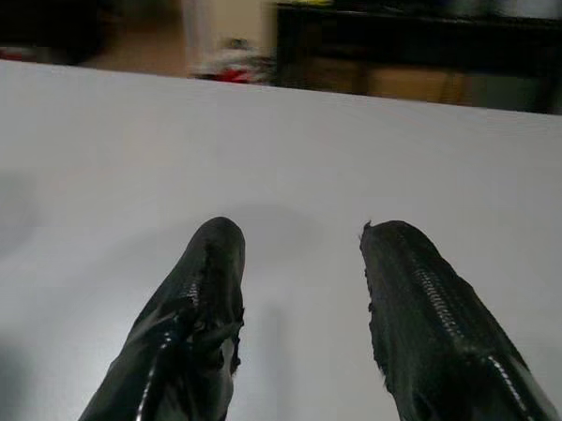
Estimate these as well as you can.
From where the camera is, is the point at (x=56, y=398) the more distant one compared to the point at (x=130, y=341)?
A) Yes B) No
A)
From where the camera is, is the point at (x=14, y=361) the more distant one compared to the point at (x=452, y=312)?
A) No B) Yes
B)
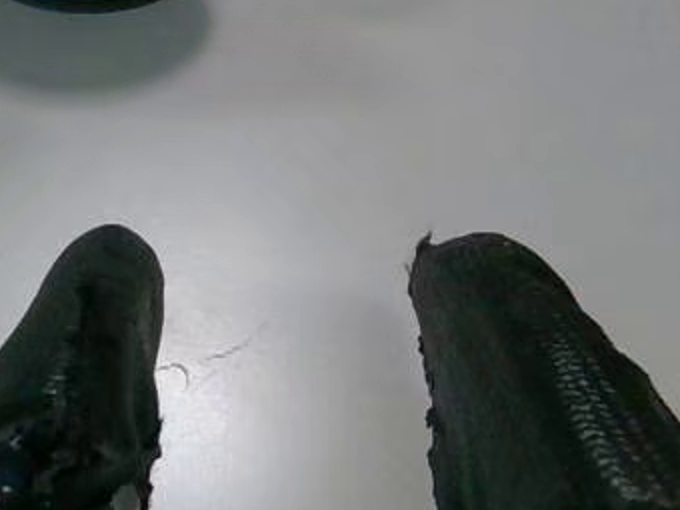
From where the camera is, is the point at (x=553, y=189) the more distant one compared to the point at (x=197, y=9)?
A) Yes B) No
B)
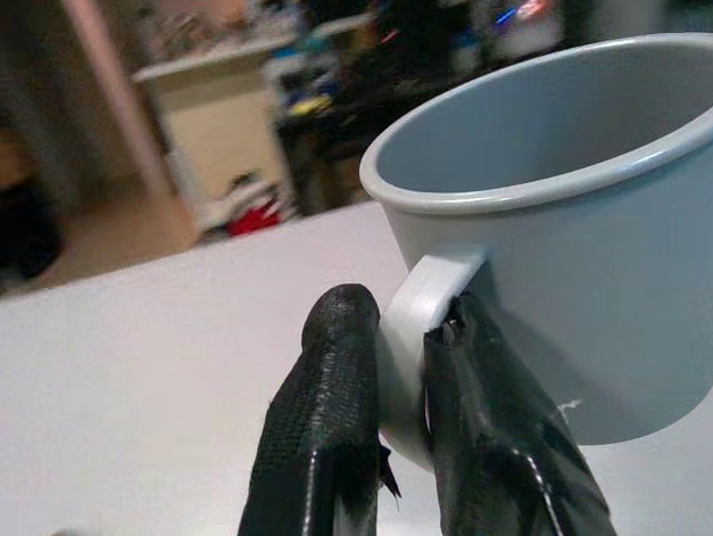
From where the camera is, is the point at (x=396, y=174) the more distant one compared to the point at (x=330, y=311)?
A) No B) Yes
B)
